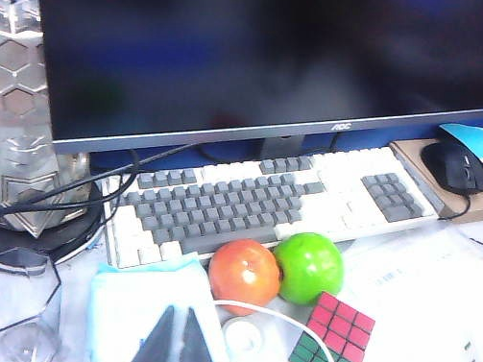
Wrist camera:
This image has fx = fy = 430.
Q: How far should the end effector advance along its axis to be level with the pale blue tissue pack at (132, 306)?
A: About 0.222 m.
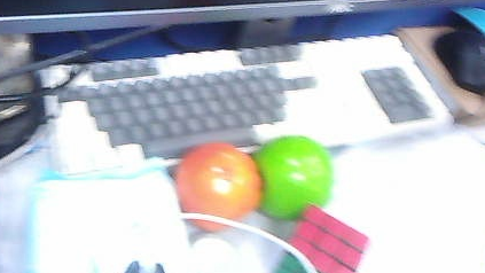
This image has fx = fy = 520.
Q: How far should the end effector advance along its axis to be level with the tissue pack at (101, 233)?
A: About 0.227 m.
